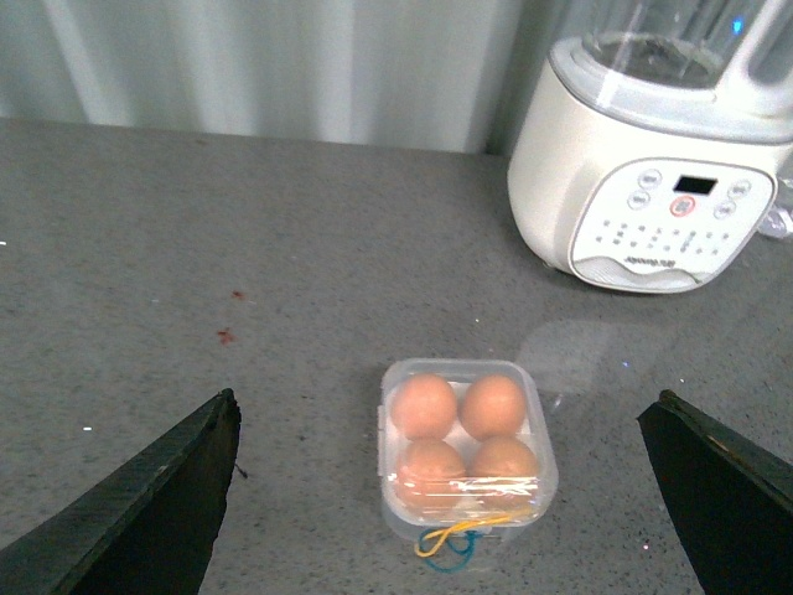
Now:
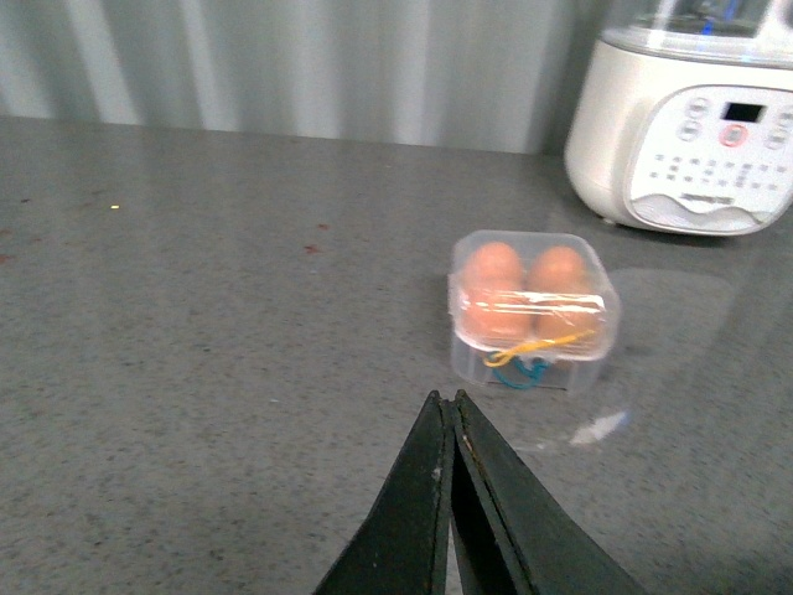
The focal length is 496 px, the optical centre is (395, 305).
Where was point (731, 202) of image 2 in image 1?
[673, 265]
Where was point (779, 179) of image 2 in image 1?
[723, 245]
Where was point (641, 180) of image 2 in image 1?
[585, 243]
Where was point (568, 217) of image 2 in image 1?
[508, 258]
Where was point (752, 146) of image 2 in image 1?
[700, 216]
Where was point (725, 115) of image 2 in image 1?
[675, 187]
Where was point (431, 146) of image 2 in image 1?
[362, 145]
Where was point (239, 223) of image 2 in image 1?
[139, 296]
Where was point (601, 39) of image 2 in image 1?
[550, 62]
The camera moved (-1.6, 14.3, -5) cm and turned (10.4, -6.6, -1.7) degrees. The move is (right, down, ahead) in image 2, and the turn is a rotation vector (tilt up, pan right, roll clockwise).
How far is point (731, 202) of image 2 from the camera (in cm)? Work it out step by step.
In image 1: (673, 265)
Lens distortion: small
With the camera's turn undone = (673, 265) rotated by (-10.4, 6.6, 1.7) degrees = (755, 366)
Parallax in y = 366 − 202 = 164 px
Pixels from centre = 366 − 305 = 61 px
Depth = (focal length × move down − pixels from centre × move ahead) / parallax = (496 × 14.3 − 61 × (-5)) / 164 = (7092.8 − (-305)) / 164 = 7397.8 / 164 = 45.1 cm
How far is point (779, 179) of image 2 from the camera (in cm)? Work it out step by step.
In image 1: (723, 245)
Lens distortion: small
With the camera's turn undone = (723, 245) rotated by (-10.4, 6.6, 1.7) degrees = (811, 346)
Parallax in y = 346 − 179 = 167 px
Pixels from centre = 346 − 305 = 41 px
Depth = (focal length × move down − pixels from centre × move ahead) / parallax = (496 × 14.3 − 41 × (-5)) / 167 = (7092.8 − (-205)) / 167 = 7297.8 / 167 = 43.7 cm
